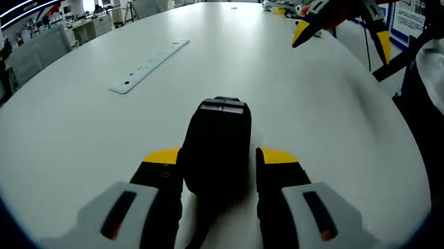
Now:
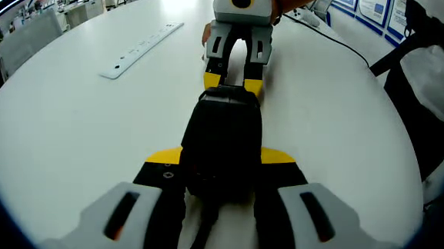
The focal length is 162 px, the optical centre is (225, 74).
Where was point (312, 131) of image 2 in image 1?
[310, 138]
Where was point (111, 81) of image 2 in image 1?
[121, 96]
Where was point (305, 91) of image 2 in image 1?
[305, 100]
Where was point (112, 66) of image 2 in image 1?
[122, 82]
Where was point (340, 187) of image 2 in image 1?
[339, 190]
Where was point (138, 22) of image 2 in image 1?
[145, 40]
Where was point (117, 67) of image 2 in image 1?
[126, 82]
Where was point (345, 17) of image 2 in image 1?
[347, 23]
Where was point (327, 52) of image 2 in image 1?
[328, 61]
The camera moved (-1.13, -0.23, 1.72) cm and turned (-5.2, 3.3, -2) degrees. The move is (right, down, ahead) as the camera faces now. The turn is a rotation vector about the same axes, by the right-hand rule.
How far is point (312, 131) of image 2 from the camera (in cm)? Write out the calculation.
In image 1: (310, 138)
Lens distortion: too large to triangulate
Depth by eye ≈ 17.1 cm
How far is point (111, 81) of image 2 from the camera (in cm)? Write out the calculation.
In image 1: (121, 96)
Lens distortion: too large to triangulate
Depth by eye ≈ 22.3 cm
